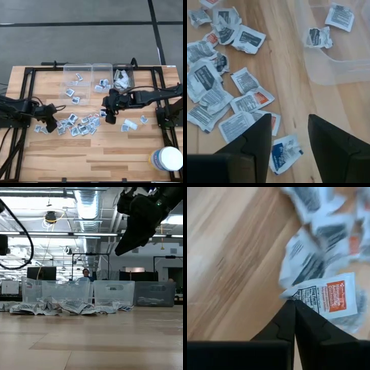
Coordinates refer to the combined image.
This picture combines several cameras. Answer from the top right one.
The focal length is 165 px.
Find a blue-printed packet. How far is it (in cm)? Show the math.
Pixel: (283, 149)
Opposite edges: (278, 139), (289, 166)
Size in pixels = √((289 - 278)² + (166 - 139)²) = 29 px
Physical size ≈ 3.8 cm
Distance = focal length · physical size / size in pixels = 165 · 3.8 / 29 = 21.6 cm
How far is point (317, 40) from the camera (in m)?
0.294
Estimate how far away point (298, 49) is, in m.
0.297
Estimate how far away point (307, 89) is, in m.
0.266
